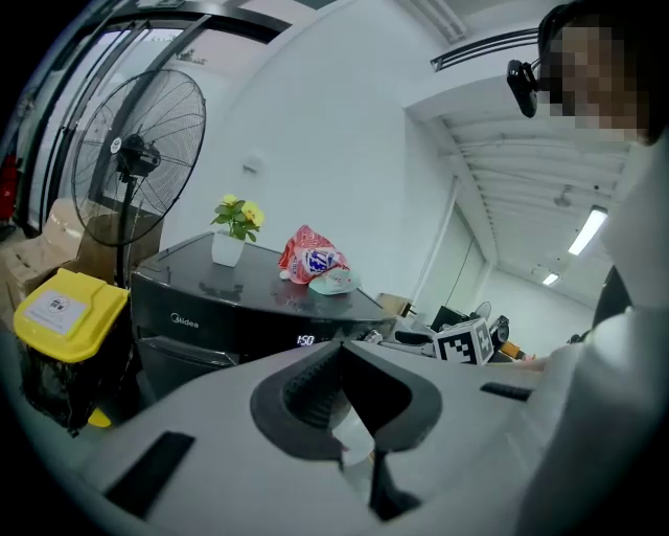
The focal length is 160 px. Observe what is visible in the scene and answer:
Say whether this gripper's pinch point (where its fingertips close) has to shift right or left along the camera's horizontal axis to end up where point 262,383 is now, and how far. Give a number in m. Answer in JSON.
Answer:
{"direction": "left", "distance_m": 0.039}

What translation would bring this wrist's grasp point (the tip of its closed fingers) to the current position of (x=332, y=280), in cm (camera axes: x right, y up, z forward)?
(-2.0, 1.5, 29.7)

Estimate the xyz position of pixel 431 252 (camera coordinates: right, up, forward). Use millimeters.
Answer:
(1161, 154, 1786)

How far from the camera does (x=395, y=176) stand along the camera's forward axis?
119.8cm

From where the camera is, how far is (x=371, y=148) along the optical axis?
1.02 m

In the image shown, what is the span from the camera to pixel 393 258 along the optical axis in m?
1.47

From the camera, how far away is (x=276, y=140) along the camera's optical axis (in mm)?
748

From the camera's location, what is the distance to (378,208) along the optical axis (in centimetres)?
121.4

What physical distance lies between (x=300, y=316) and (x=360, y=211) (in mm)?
1035

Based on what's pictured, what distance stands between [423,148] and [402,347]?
1.82m

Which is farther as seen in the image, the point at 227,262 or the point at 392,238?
the point at 392,238

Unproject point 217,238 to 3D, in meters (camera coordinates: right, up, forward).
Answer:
(-0.253, 0.057, 0.285)

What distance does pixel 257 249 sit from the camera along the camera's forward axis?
58.0 cm

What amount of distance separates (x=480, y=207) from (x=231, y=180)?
11.137ft

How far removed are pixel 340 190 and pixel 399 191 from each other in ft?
1.97

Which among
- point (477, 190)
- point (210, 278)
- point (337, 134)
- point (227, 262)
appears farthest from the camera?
point (477, 190)

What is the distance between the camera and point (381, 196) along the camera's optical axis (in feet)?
3.90

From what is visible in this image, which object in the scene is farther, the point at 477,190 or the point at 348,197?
the point at 477,190

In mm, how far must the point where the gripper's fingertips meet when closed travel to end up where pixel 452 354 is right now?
196

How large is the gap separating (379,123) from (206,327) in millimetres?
1550

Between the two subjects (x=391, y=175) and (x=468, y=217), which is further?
(x=468, y=217)

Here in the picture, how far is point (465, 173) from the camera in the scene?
5.234 ft

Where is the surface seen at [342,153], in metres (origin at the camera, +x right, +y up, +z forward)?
(0.033, 0.763, 0.943)

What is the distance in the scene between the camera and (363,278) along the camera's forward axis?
135.1cm

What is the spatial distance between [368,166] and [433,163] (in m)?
0.95

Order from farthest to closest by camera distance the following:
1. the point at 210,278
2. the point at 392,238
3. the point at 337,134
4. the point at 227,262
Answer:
the point at 392,238 > the point at 337,134 > the point at 227,262 > the point at 210,278

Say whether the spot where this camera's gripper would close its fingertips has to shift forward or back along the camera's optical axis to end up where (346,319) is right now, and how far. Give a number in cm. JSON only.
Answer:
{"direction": "forward", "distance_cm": 20.4}
